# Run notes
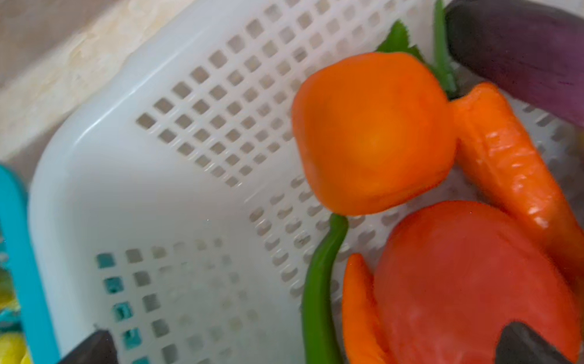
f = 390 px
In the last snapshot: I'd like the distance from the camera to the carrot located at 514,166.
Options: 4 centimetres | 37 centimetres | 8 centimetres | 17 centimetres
17 centimetres
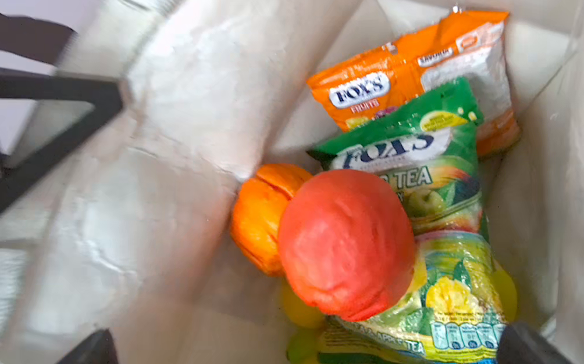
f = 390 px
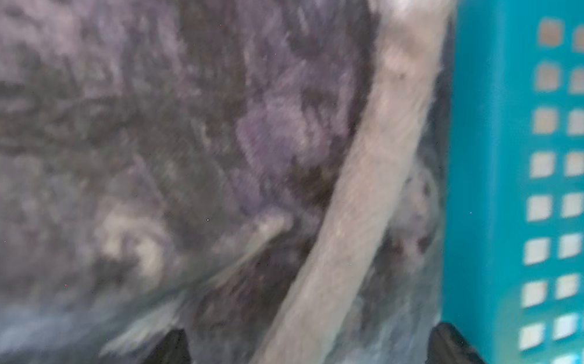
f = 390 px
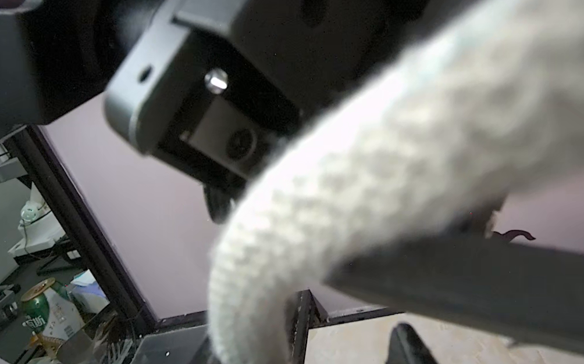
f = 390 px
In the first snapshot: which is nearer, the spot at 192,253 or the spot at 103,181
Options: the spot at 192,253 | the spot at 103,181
the spot at 103,181
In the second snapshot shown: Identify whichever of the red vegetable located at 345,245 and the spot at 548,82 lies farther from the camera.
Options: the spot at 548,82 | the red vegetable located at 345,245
the spot at 548,82
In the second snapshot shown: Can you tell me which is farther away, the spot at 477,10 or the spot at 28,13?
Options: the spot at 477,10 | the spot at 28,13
the spot at 28,13
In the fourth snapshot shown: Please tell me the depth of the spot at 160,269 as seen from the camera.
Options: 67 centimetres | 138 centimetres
67 centimetres
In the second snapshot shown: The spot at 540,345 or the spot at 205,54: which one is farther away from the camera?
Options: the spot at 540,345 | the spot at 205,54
the spot at 205,54
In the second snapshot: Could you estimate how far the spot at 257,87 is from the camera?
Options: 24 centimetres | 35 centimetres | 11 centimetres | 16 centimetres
24 centimetres
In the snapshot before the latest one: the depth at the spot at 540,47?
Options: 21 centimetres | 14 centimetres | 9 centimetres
9 centimetres
